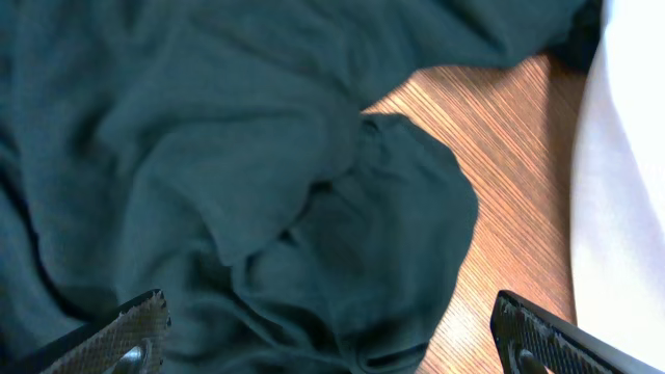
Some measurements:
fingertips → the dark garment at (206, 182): 87 mm
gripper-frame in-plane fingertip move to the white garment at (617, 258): right by 205 mm; down by 79 mm
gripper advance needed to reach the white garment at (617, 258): 123 mm
